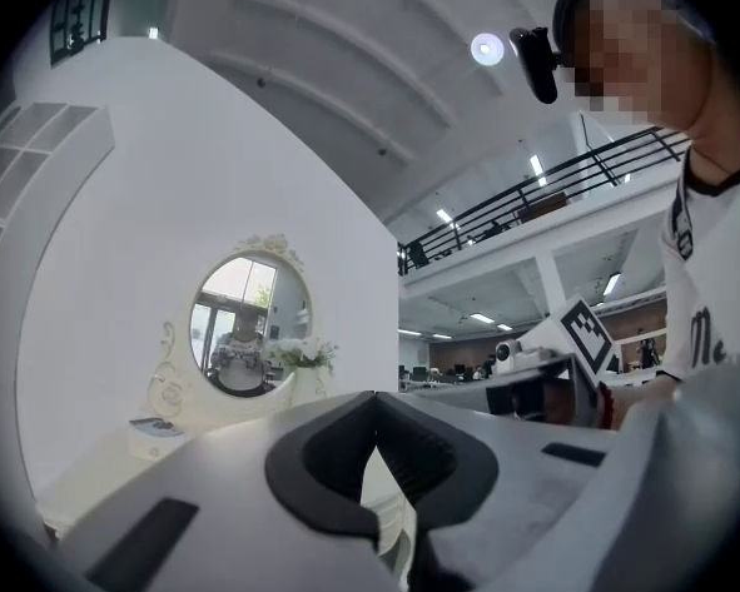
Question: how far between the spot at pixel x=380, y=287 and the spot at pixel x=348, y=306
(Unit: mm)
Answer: Just about 296mm.

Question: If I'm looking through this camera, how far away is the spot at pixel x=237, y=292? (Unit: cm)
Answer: 63.1cm, roughly.

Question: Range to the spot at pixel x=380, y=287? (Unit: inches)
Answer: It's roughly 47.3in from the lens.

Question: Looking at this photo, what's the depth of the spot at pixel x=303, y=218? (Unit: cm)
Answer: About 91.6cm from the camera.

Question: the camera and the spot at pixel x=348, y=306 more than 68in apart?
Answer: No

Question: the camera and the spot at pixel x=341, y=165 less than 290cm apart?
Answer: No

